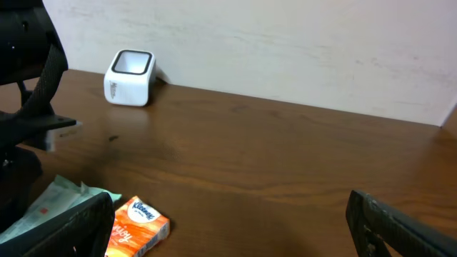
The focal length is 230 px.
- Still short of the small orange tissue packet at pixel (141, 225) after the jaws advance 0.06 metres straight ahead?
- Yep
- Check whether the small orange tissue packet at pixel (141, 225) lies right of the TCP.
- Nope
